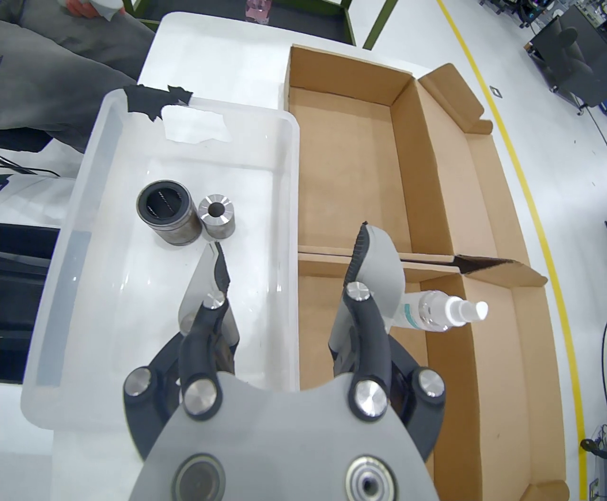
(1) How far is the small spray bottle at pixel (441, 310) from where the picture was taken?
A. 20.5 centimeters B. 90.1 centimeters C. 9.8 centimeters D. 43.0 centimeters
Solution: A
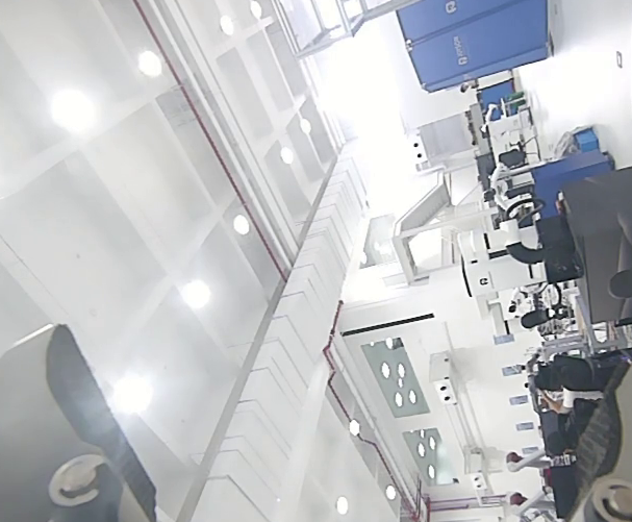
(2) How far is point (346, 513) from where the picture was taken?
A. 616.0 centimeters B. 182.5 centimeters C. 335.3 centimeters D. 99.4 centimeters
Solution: A
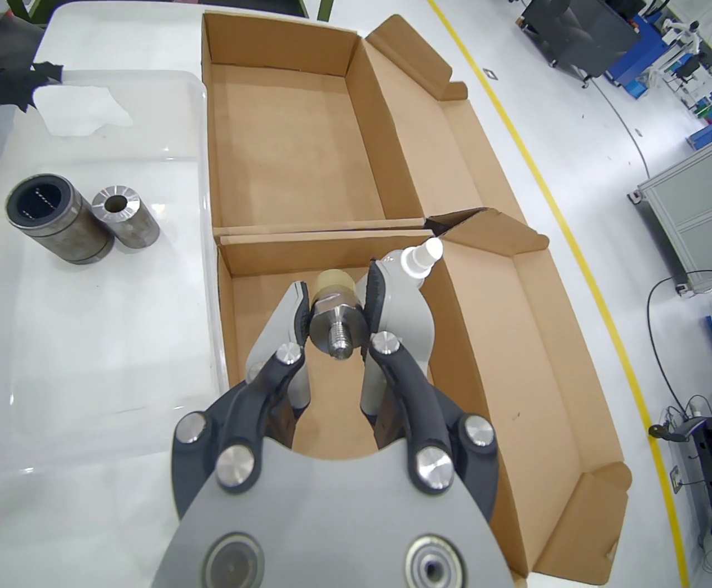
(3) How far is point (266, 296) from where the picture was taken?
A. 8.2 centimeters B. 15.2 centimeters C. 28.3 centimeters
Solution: C
